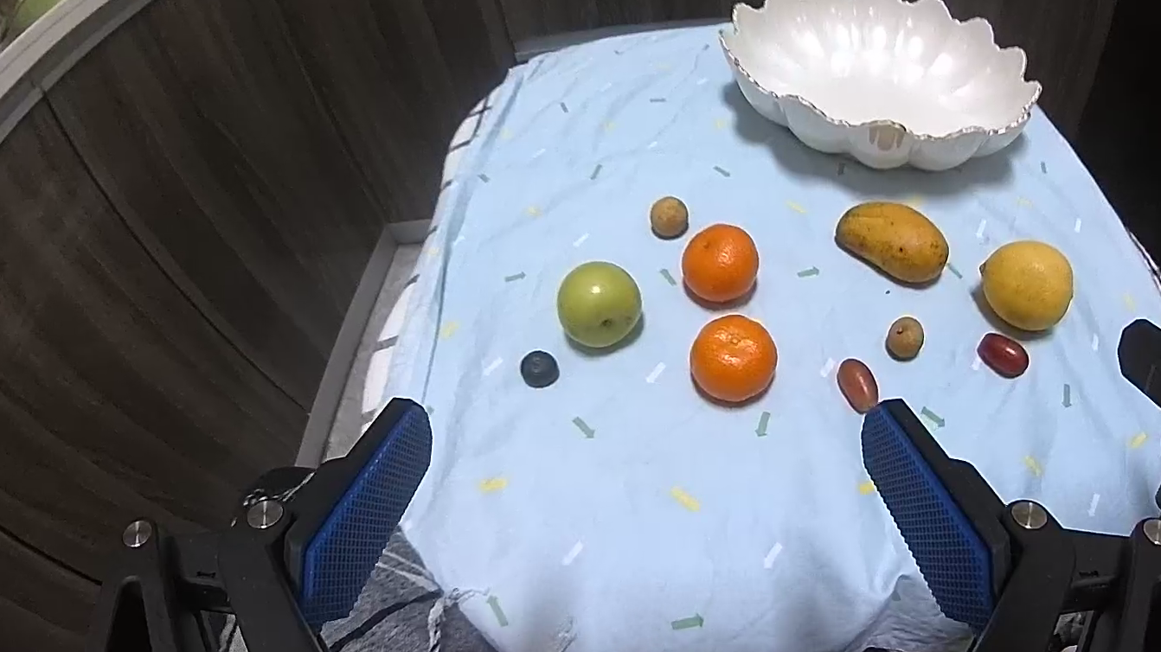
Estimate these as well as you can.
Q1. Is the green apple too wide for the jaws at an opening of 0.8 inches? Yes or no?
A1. yes

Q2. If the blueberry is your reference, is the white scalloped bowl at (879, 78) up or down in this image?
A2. up

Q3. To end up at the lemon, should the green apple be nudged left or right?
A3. right

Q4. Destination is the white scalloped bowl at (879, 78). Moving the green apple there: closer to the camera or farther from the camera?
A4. farther

